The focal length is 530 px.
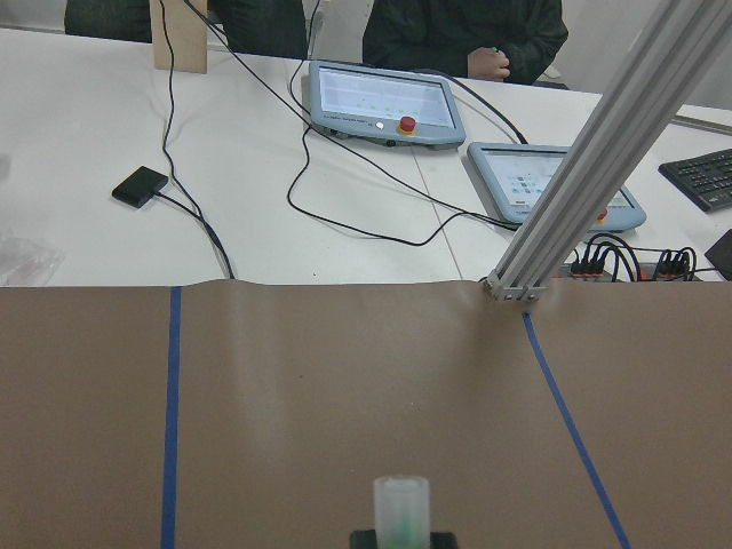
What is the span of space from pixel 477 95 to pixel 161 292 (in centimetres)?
89.0

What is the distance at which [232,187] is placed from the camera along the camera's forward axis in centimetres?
83.0

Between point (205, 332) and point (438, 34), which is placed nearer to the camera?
point (205, 332)

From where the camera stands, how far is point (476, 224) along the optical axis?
902mm

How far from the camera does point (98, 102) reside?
0.886 m

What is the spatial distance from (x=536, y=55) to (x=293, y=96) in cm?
82.2

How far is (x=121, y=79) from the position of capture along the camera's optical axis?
0.941m

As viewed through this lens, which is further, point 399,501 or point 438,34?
point 438,34

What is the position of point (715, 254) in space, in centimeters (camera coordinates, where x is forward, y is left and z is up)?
(97.2, -64.2, 4.1)

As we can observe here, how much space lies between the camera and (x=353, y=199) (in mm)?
876

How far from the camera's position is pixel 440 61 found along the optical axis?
4.551ft

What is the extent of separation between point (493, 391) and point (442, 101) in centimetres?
70.6

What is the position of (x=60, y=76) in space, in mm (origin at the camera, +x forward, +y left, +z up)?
(909, 526, 345)

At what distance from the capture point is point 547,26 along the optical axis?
1.487 m

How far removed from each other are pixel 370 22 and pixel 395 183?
675mm

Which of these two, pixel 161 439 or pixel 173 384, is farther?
pixel 173 384

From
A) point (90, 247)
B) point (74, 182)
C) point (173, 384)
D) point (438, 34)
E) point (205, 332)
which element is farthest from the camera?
point (438, 34)

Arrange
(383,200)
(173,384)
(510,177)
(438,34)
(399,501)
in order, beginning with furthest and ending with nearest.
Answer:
(438,34) → (510,177) → (383,200) → (173,384) → (399,501)

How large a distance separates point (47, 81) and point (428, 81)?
0.710 meters

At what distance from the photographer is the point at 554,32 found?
150.4 cm

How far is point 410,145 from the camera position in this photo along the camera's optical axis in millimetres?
1004

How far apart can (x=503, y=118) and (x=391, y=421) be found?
83.2 centimetres

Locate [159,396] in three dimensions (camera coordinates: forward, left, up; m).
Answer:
(0.481, 0.187, -0.108)
